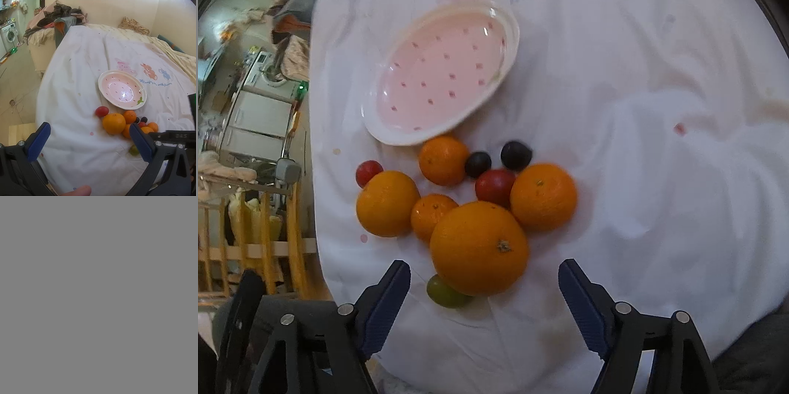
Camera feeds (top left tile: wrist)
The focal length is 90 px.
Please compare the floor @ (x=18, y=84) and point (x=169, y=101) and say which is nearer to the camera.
point (x=169, y=101)
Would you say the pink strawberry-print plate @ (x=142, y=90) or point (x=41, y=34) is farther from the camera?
point (x=41, y=34)
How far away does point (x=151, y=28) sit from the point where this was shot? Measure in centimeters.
roughly 128.5 cm
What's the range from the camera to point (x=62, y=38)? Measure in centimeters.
roughly 44.0 cm
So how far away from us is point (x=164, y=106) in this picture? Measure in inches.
roughly 13.4 in
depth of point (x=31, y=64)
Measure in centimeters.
roughly 109.9 cm
